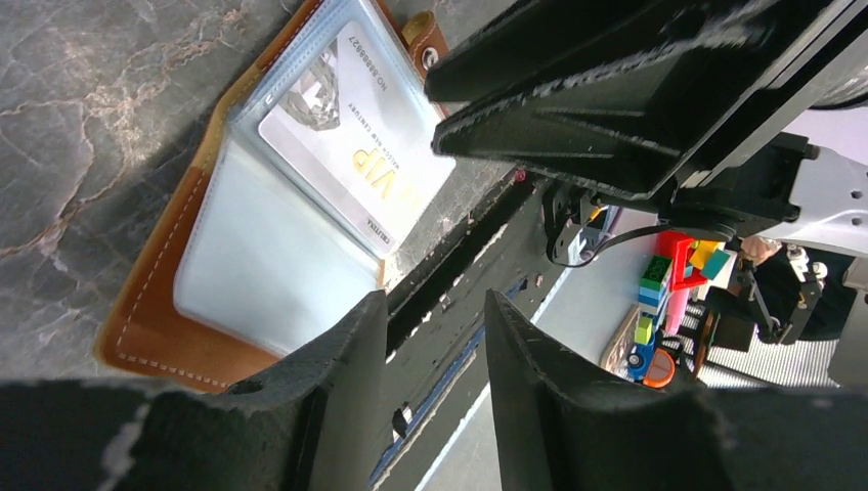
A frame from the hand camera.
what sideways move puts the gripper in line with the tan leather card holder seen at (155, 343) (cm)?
Left 7 cm.
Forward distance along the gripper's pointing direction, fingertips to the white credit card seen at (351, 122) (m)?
0.06 m.
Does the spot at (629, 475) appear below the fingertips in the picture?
Yes.
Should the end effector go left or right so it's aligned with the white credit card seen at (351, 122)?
Left.
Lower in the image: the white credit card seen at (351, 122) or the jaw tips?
The jaw tips.
